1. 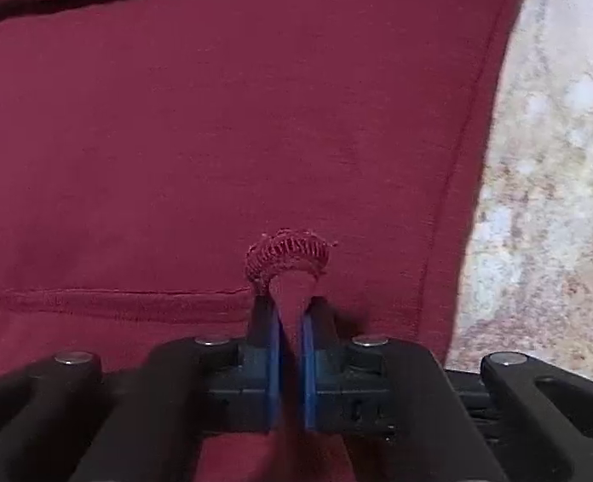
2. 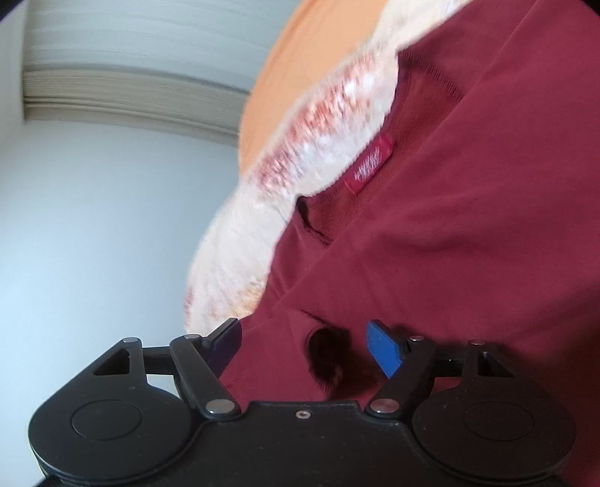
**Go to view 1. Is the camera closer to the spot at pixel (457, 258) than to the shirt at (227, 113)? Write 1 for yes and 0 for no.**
1

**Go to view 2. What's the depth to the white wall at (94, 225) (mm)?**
Looking through the camera, the white wall at (94, 225) is about 1347 mm away.

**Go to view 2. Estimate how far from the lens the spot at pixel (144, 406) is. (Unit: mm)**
Measured from the camera, the spot at pixel (144, 406) is 50 mm away.

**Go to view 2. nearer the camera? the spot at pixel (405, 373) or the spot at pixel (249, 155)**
Checking the spot at pixel (405, 373) against the spot at pixel (249, 155), the one with less depth is the spot at pixel (405, 373).

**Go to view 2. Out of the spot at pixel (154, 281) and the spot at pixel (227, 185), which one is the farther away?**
Measured from the camera, the farther of the spot at pixel (154, 281) and the spot at pixel (227, 185) is the spot at pixel (227, 185).

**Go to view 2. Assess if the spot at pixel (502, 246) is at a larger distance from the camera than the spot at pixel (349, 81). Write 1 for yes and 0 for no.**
0

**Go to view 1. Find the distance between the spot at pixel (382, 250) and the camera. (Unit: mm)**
Along the camera's viewing axis, the spot at pixel (382, 250) is 211 mm out.

